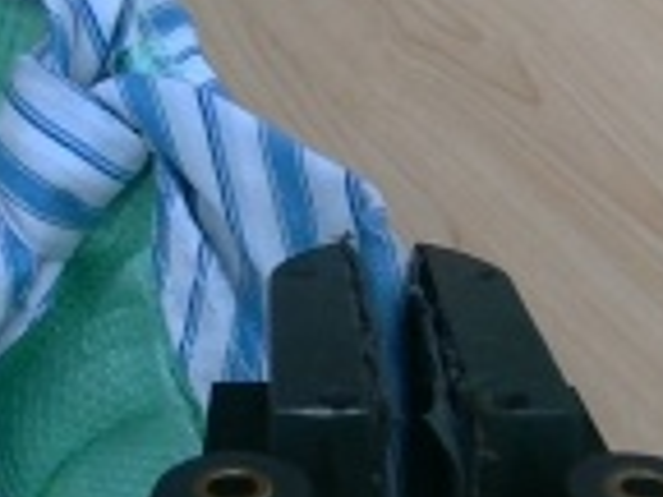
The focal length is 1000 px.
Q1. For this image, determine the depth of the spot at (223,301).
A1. About 3.8 inches

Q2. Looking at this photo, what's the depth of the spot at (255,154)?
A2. About 3.8 inches

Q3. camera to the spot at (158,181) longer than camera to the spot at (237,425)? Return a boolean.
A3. True

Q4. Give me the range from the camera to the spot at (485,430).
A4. About 2.9 inches

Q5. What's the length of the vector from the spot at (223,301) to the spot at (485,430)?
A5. About 1.3 inches

